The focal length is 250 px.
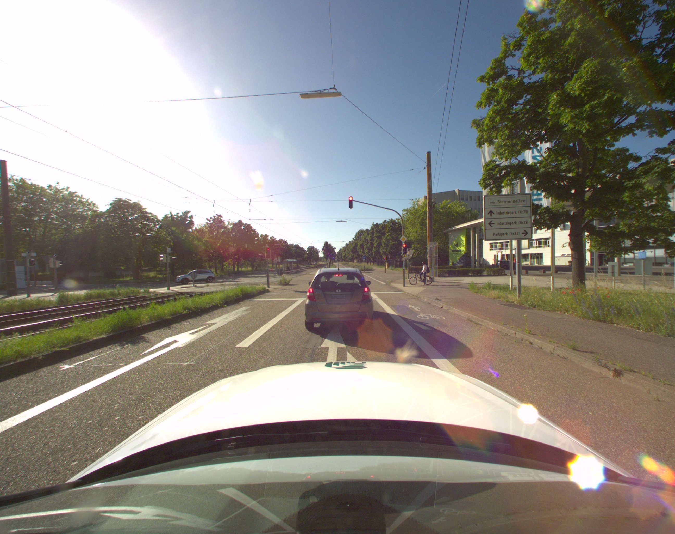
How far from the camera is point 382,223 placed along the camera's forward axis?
67.8 metres

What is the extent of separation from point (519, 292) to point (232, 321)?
15468 mm

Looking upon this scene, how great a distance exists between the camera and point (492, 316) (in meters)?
7.01

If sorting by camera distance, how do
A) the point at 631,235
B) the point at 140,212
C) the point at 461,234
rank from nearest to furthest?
the point at 631,235
the point at 140,212
the point at 461,234

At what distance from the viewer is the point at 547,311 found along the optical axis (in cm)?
775

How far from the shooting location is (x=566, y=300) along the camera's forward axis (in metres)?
7.69

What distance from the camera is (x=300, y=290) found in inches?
637

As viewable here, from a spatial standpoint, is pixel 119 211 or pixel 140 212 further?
pixel 140 212

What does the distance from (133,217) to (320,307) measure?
166 ft

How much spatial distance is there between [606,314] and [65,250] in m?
61.1

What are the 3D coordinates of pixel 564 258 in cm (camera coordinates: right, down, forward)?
(5033, -154, 5712)

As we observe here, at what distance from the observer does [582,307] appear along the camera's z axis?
22.0 feet

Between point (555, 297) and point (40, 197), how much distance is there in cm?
6661

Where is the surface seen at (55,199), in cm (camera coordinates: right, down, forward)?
(-4699, -1063, 4133)

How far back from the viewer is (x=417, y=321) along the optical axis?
6906mm

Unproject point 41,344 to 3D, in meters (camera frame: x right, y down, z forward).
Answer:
(-5.24, 1.36, 4.40)

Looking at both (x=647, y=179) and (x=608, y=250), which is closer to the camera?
(x=647, y=179)

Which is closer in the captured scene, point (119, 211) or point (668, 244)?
point (668, 244)

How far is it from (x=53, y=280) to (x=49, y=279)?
75 cm

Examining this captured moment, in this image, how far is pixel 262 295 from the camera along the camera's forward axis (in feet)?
45.8

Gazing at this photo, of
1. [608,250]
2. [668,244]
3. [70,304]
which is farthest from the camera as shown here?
[70,304]

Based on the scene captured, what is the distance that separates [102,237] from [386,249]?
161ft

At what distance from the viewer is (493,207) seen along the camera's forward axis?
10.1m
